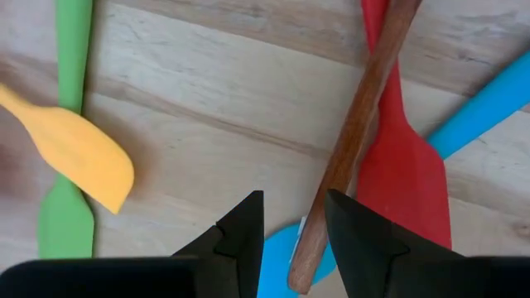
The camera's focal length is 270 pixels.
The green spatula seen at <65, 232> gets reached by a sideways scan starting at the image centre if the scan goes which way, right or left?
left
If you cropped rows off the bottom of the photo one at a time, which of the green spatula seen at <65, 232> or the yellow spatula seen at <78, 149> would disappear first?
the green spatula
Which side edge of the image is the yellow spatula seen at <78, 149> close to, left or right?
left
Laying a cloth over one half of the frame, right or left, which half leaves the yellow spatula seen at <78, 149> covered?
left
